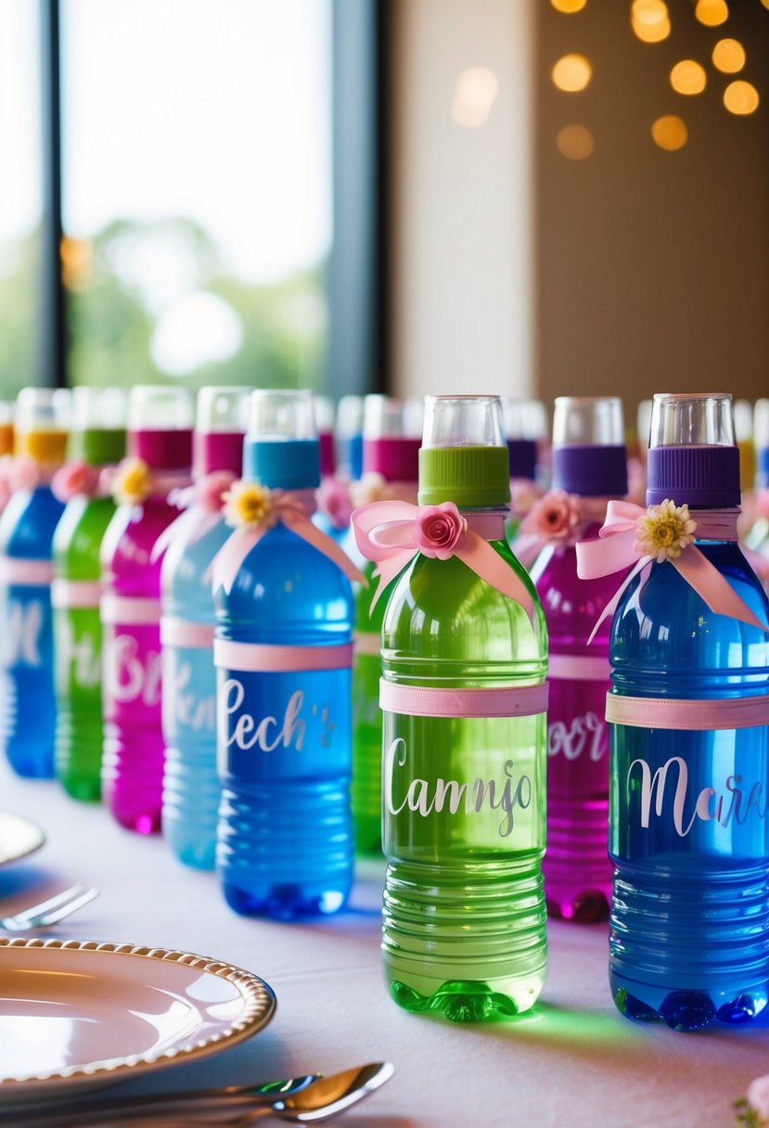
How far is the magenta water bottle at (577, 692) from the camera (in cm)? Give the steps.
Endpoints: (577, 398), (554, 917)
True size ~ 21.1 cm
Size in pixels = sqrt((577 - 554)**2 + (917 - 398)**2) = 520 px
Focal length ~ 2740 px
Distance from the camera = focal length * true size / size in pixels = 2740 * 21.1 / 520 = 111.2 cm
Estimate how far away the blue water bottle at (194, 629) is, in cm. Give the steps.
Endpoints: (209, 387), (173, 854)
True size ~ 21.0 cm
Size in pixels = sqrt((209 - 173)**2 + (854 - 387)**2) = 468 px
Distance from the camera = focal length * true size / size in pixels = 2740 * 21.0 / 468 = 122.9 cm
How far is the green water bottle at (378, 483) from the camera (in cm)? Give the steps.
Endpoints: (398, 398), (358, 855)
True size ~ 20.6 cm
Size in pixels = sqrt((398 - 358)**2 + (855 - 398)**2) = 459 px
Distance from the camera = focal length * true size / size in pixels = 2740 * 20.6 / 459 = 123.0 cm
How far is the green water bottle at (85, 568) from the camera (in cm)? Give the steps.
Endpoints: (95, 387), (67, 793)
True size ~ 20.5 cm
Size in pixels = sqrt((95 - 67)**2 + (793 - 387)**2) = 407 px
Distance from the camera = focal length * true size / size in pixels = 2740 * 20.5 / 407 = 138.0 cm
